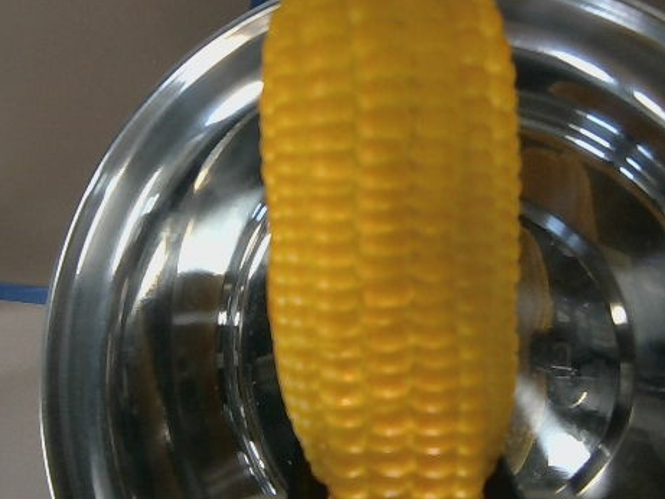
[request] Compute the norm of the vector from the spot at pixel (320, 160) to the spot at pixel (450, 456). Report lengths in centimeters.
[reply] 5.8
[request] Work out whether the spot at pixel (222, 49) or the spot at pixel (476, 204) is the more distant one.
[reply] spot at pixel (222, 49)
[request] please estimate depth for the spot at pixel (619, 217)
Report lengths in centimeters.
[reply] 22.6
[request] Depth reading at the spot at pixel (163, 134)? Report lengths in centimeters.
[reply] 22.4
[request] Length of the straight line joining the spot at pixel (222, 49) and the spot at pixel (163, 134)? Report lengths in centimeters.
[reply] 3.7
[request] The spot at pixel (450, 456) — depth? Report lengths in centimeters.
[reply] 12.1
